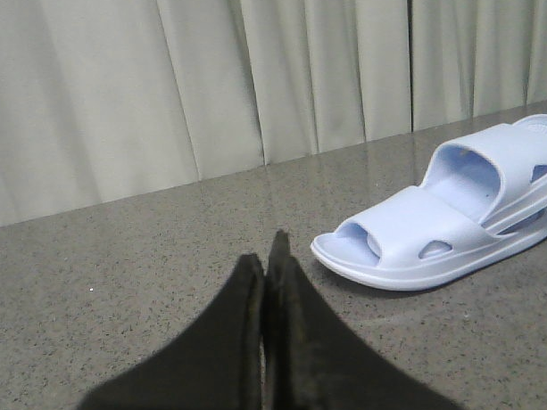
Need depth of the spot at pixel (519, 9) from the camera. (Unit: mm) Format: JSON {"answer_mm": 803}
The spot at pixel (47, 121) is how far from the spot at pixel (258, 77)? (Unit: mm) Format: JSON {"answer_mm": 327}
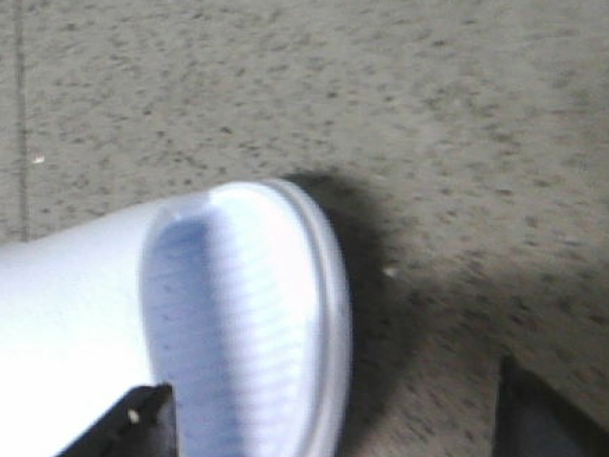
Need depth of the spot at pixel (68, 218) from the camera. (Unit: mm) Format: JSON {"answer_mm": 249}
The spot at pixel (110, 25) is how far from the spot at pixel (421, 25)? (Unit: mm) Format: JSON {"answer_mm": 120}
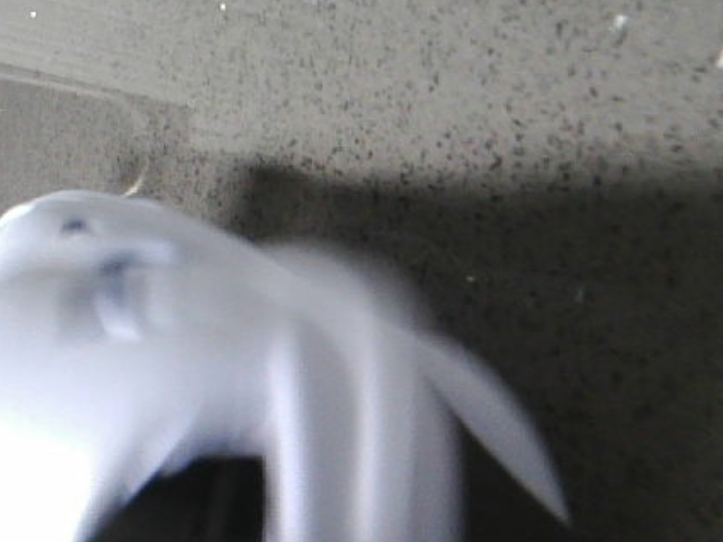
Need depth of the spot at pixel (633, 188) from the camera. (Unit: mm) Format: JSON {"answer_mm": 182}
The spot at pixel (319, 491) is how far from the spot at pixel (633, 188)? (Unit: mm) Format: JSON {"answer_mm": 114}
